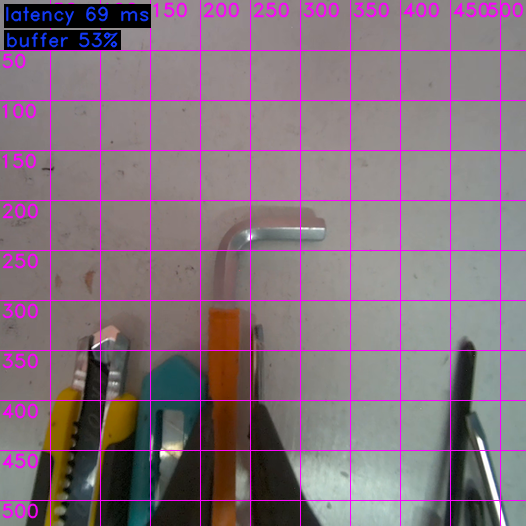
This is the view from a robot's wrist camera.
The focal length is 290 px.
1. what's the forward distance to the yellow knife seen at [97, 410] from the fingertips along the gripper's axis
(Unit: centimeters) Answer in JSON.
{"estimate_cm": 1.2}
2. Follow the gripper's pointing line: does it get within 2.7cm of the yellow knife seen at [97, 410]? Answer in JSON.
{"estimate": false}
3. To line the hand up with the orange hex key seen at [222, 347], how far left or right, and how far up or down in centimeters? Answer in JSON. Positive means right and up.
{"right_cm": -0.1, "up_cm": 1.4}
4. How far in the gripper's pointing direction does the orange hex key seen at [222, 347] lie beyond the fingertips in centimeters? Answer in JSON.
{"estimate_cm": 1.9}
